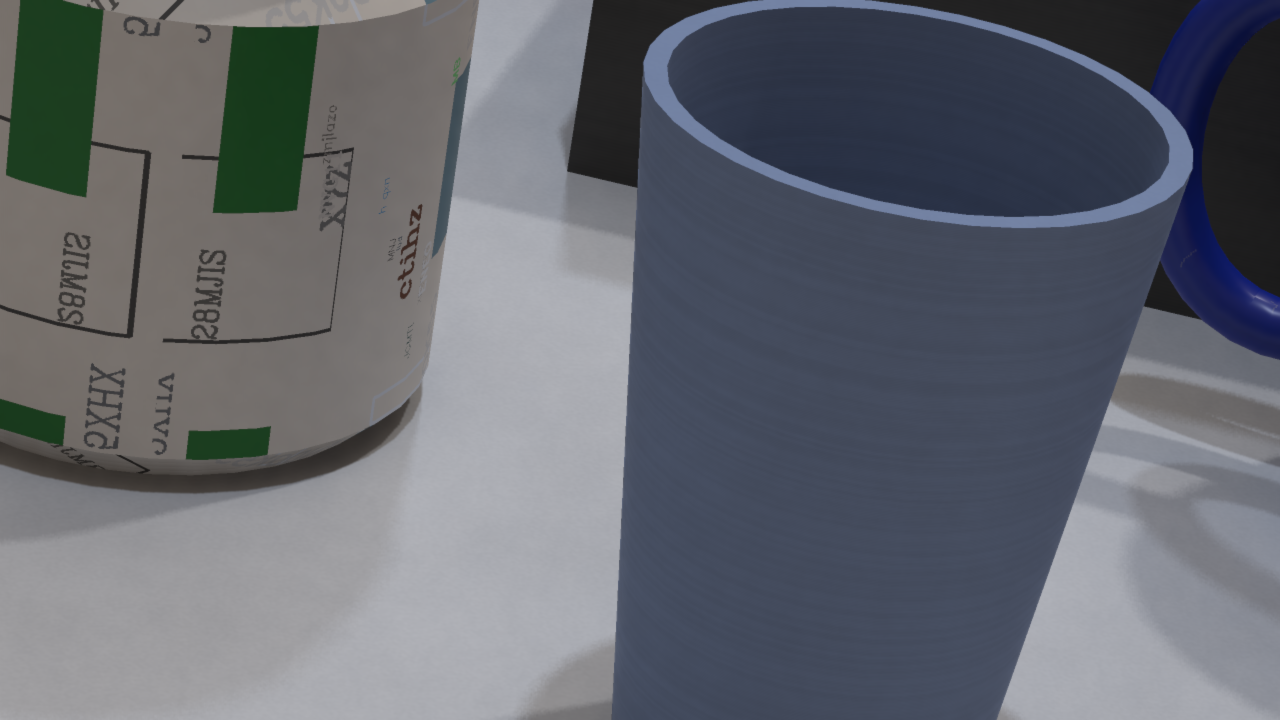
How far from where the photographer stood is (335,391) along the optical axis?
1.893ft

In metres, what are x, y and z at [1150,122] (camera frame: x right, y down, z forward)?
(0.065, -0.030, 0.492)

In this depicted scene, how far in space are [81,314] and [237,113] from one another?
0.129 ft

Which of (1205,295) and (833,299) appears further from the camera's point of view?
(1205,295)

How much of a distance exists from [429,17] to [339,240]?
0.116ft

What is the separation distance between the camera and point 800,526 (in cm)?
47.7

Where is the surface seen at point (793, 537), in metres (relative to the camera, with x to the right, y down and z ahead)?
(0.019, 0.022, 0.478)

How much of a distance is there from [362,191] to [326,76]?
22 millimetres

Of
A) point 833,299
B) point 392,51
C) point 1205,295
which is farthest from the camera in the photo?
point 1205,295

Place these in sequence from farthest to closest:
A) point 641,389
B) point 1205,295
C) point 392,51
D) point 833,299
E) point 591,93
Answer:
point 591,93
point 1205,295
point 392,51
point 641,389
point 833,299

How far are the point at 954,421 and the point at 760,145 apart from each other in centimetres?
6.1

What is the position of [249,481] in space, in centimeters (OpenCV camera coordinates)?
(-5.9, 1.8, 57.9)

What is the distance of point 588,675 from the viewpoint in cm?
54.3

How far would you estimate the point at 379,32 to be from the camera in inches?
21.68

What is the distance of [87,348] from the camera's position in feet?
1.837

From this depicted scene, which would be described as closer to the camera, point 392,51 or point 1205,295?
point 392,51

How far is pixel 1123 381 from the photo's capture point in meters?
0.655

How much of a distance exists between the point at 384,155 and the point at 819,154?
0.252 feet

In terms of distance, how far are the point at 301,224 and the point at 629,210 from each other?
138 mm

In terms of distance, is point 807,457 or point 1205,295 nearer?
point 807,457

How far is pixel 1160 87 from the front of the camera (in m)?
0.615

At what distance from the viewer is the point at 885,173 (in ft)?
1.702

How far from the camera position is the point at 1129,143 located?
1.629ft
